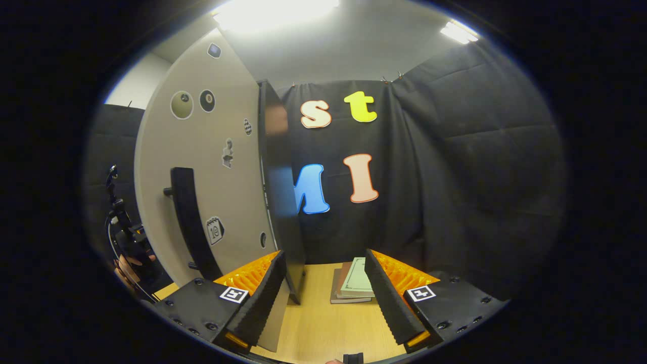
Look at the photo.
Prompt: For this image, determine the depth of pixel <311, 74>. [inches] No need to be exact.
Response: 38 inches

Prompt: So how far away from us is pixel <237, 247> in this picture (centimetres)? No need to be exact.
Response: 23 centimetres

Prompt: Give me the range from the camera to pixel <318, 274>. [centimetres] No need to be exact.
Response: 69 centimetres

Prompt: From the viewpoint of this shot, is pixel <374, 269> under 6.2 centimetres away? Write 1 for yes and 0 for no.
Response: 0

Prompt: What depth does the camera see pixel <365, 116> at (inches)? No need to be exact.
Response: 35 inches

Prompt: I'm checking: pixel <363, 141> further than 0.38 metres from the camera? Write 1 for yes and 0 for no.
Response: 1

